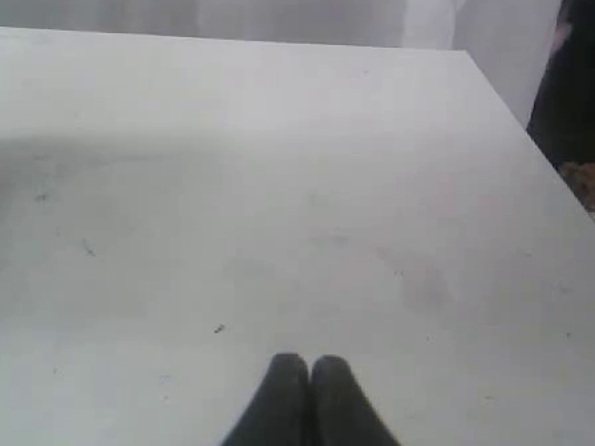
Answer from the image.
[request] How far do you reckon the spot at 539,272 is from the spot at 193,199, in millimeters? Answer in JSON.
[reply] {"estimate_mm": 234}
[request] Measure how far the spot at 517,203 and the spot at 476,409 are from each other. Answer in millimeters. Answer in JSON.
[reply] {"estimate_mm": 202}
[request] Depth to the spot at 419,305, please. Answer in millimeters. Answer in JSON.
[reply] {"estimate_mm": 381}
[request] Let me know the depth of the spot at 476,409. Answer in millimeters. Answer in JSON.
[reply] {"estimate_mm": 323}
[request] For the spot at 69,341 and the spot at 193,199, whose distance to the camera is larger? Answer in JSON.
[reply] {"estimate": "spot at 193,199"}
[request] Which is farther away in this picture, the spot at 539,272 or the spot at 517,203? Answer in JSON.
[reply] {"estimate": "spot at 517,203"}
